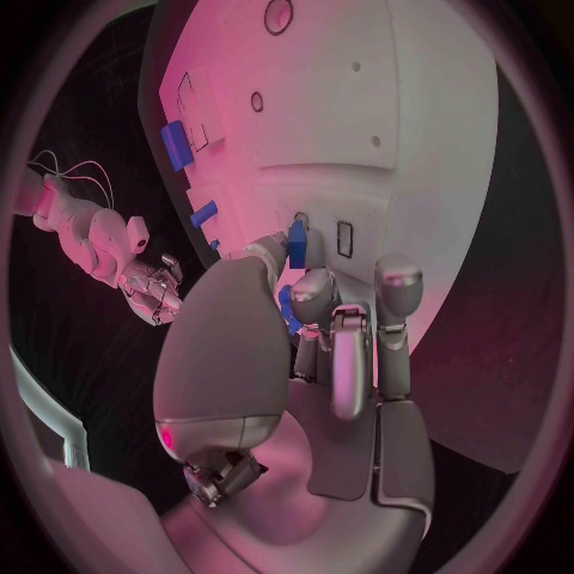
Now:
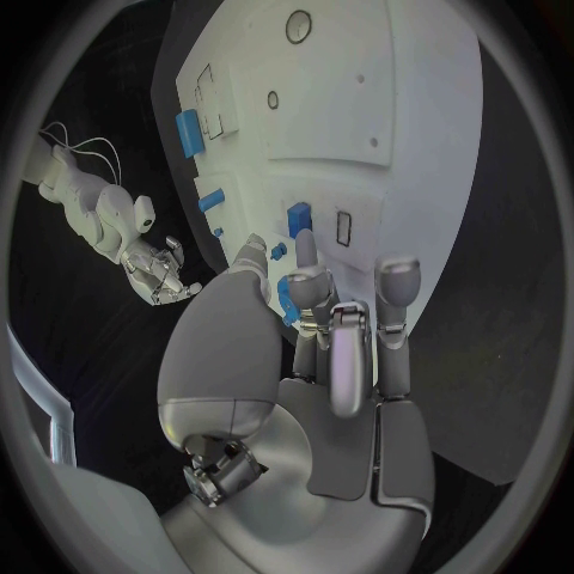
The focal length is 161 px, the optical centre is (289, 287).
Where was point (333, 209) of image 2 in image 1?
[332, 219]
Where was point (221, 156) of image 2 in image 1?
[210, 166]
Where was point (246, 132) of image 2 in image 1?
[233, 139]
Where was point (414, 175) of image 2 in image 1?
[422, 177]
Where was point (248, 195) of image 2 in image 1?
[241, 206]
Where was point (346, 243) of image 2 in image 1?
[348, 254]
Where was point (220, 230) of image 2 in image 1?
[217, 241]
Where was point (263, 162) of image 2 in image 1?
[253, 170]
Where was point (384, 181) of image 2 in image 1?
[388, 185]
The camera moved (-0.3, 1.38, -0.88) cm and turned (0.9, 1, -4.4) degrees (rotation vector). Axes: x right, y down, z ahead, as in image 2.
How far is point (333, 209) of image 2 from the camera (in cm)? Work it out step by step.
Match in image 1: (332, 219)
Lens distortion: too large to triangulate
Depth ≈ 11.5 cm
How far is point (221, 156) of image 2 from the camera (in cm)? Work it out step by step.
Match in image 1: (210, 166)
Lens distortion: too large to triangulate
Depth ≈ 18.4 cm
